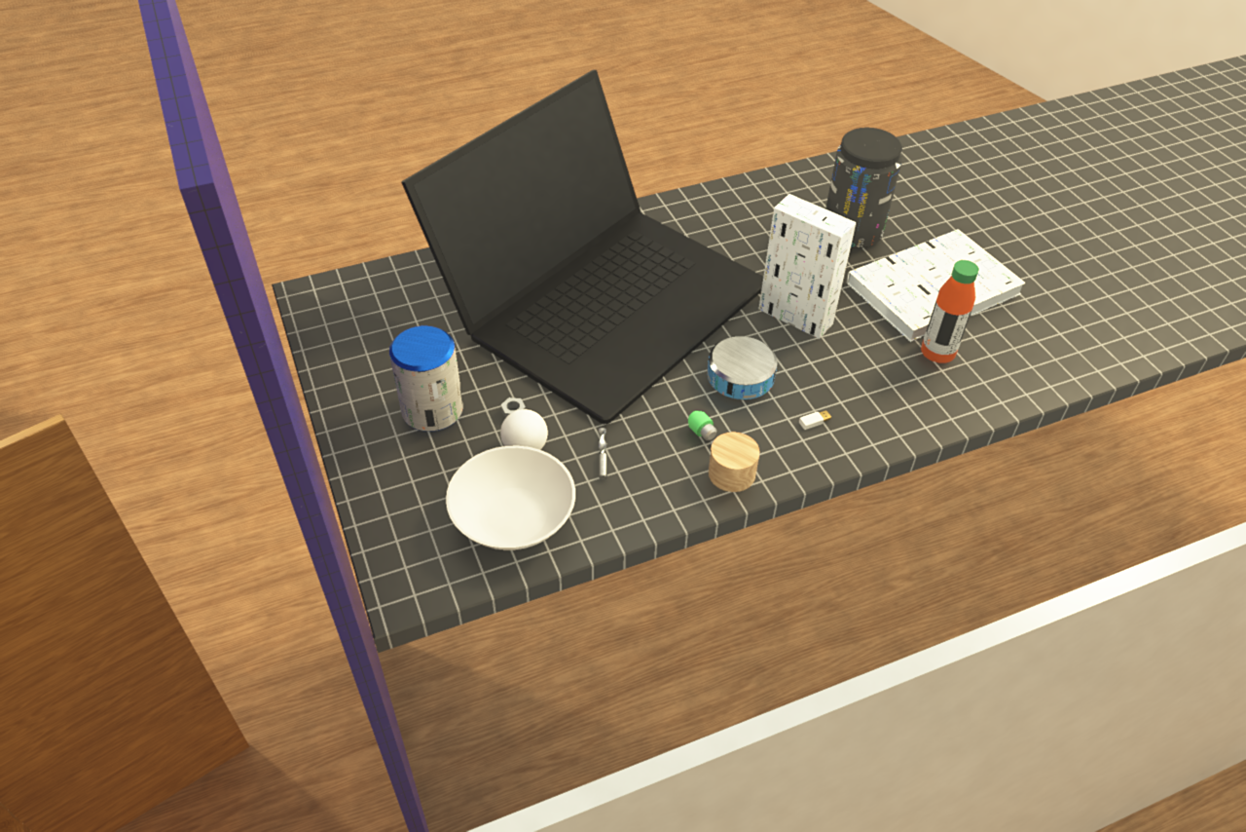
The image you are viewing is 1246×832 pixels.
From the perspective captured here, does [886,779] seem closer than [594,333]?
Yes

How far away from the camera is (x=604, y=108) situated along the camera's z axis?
1.437 m

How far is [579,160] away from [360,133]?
2115 millimetres

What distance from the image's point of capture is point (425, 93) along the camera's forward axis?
3482 millimetres

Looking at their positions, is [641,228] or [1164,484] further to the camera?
[1164,484]

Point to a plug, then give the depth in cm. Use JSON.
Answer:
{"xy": [702, 425], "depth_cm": 122.9}

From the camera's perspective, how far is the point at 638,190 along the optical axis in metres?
3.131

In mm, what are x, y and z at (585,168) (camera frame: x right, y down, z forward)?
(-52, -342, 1432)

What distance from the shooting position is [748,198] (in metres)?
1.570

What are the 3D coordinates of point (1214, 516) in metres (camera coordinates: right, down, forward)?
(1.332, 0.227, 2.336)

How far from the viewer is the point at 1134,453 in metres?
2.458

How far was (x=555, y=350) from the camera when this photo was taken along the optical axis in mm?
1322

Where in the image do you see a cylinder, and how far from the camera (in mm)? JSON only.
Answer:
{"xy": [733, 462], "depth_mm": 1165}

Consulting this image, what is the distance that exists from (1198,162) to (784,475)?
983 mm

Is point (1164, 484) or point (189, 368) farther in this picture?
point (189, 368)

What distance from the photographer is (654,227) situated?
4.916 ft

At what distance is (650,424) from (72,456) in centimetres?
72.5

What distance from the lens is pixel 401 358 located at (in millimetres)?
1170

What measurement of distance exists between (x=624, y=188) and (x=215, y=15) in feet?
9.838
